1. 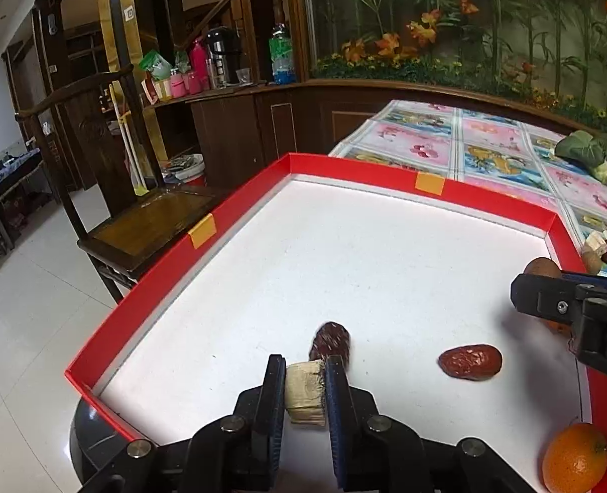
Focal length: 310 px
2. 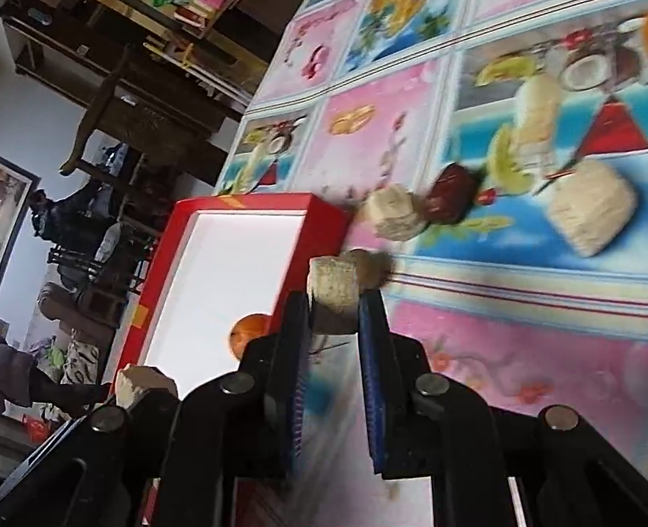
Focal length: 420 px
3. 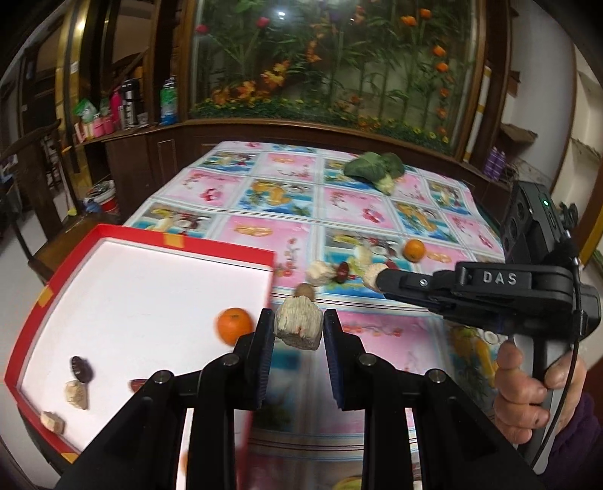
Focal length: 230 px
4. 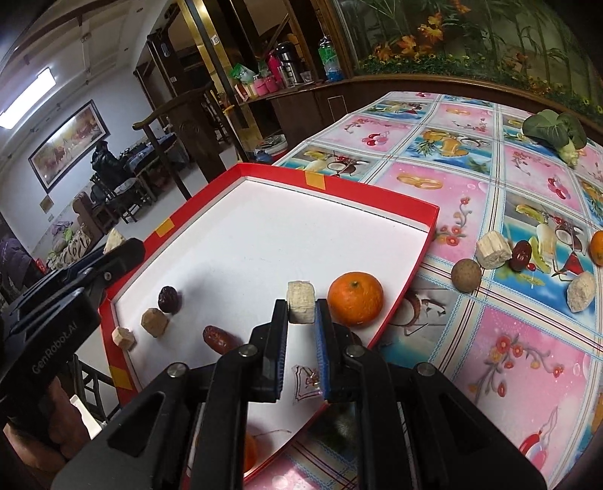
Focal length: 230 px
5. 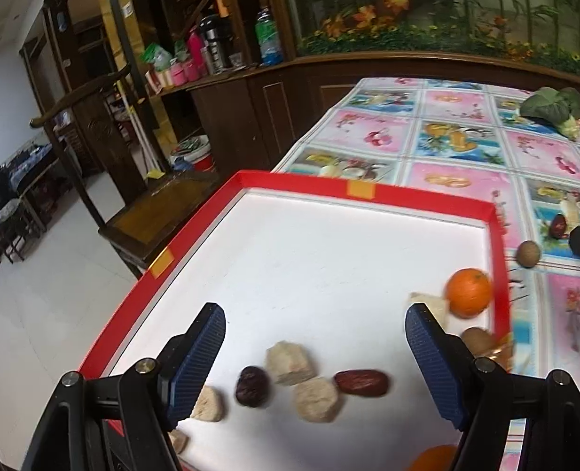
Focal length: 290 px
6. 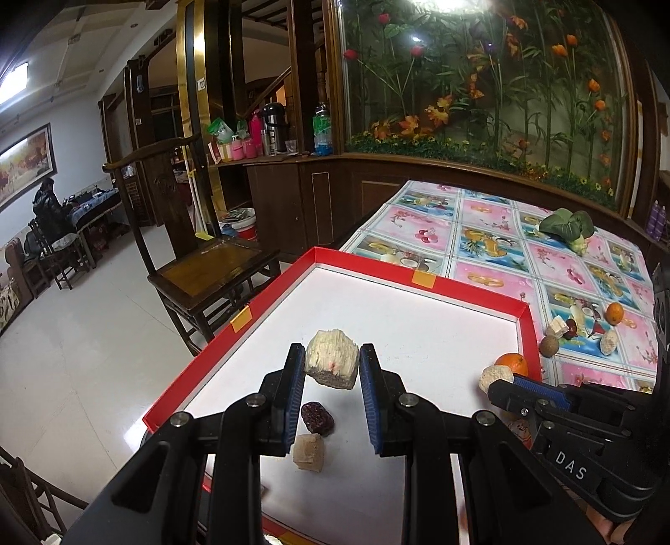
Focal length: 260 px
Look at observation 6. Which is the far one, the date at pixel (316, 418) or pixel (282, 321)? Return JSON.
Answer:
{"value": "pixel (282, 321)"}
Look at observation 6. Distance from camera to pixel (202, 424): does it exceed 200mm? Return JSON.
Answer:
{"value": false}
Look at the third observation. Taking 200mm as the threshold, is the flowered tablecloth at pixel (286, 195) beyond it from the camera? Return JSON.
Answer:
{"value": true}
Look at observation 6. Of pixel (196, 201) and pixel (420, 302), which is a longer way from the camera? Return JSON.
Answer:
{"value": "pixel (196, 201)"}
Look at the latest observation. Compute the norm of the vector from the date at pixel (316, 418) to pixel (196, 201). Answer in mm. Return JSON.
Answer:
{"value_mm": 1983}
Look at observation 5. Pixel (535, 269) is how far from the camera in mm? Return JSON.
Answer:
{"value_mm": 175}
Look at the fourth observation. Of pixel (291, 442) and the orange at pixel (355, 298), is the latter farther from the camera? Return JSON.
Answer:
{"value": true}
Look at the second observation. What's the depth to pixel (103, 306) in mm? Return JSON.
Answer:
{"value_mm": 3968}
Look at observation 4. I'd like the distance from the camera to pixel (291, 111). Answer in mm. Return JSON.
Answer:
{"value_mm": 1388}
